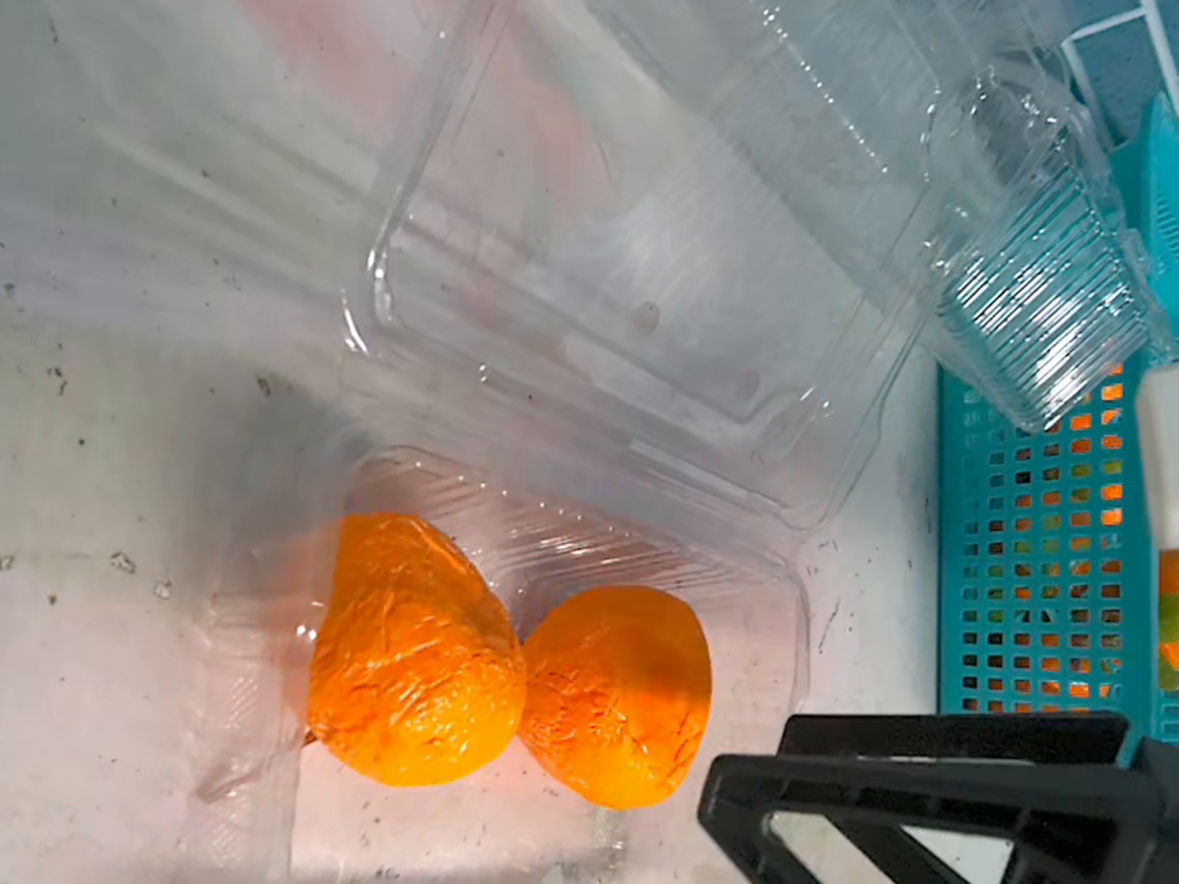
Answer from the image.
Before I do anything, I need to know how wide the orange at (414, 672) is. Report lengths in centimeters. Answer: Around 4.3 centimeters, I'd say.
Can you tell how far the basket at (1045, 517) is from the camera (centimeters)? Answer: Its depth is about 44.4 centimeters.
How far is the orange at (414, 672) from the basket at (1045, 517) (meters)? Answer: I'd say 0.368 meters.
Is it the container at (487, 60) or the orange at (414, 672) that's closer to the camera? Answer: The orange sits closer.
